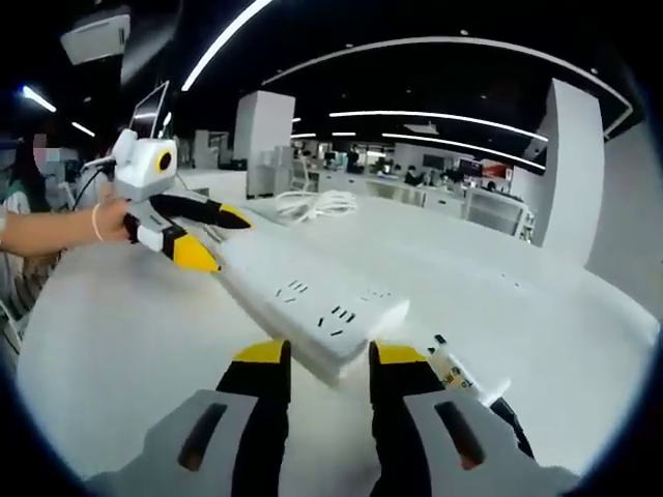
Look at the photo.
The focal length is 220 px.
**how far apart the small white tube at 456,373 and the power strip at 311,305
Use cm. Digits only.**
10.5

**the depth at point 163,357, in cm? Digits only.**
10.8

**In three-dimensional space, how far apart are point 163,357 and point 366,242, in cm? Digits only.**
33.7

